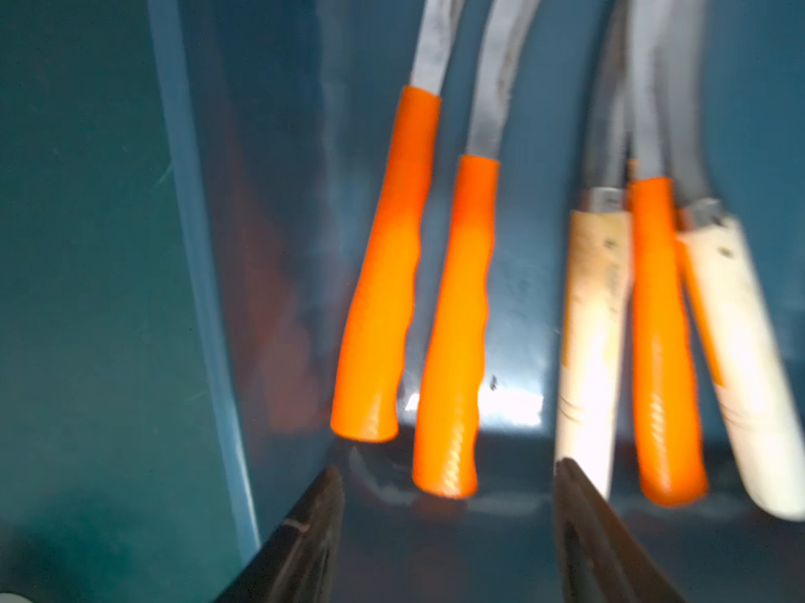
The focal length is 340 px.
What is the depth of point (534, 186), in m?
0.15
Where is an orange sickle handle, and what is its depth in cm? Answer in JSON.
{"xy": [378, 321], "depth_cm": 15.3}
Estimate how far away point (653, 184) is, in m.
0.14
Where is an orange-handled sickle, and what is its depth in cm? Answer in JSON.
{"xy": [665, 406], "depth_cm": 15.7}
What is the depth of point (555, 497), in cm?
9.5
